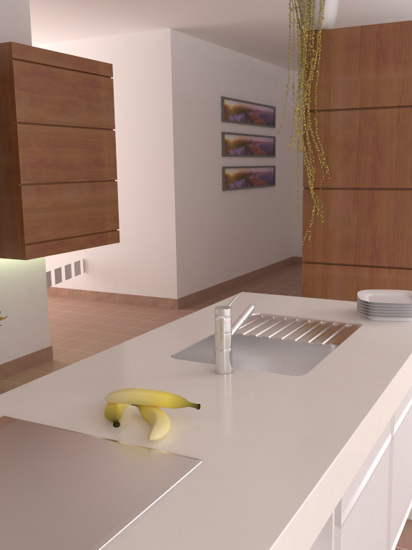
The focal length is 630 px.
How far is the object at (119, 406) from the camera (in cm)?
138.5
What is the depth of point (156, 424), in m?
1.300
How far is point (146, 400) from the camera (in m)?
1.317
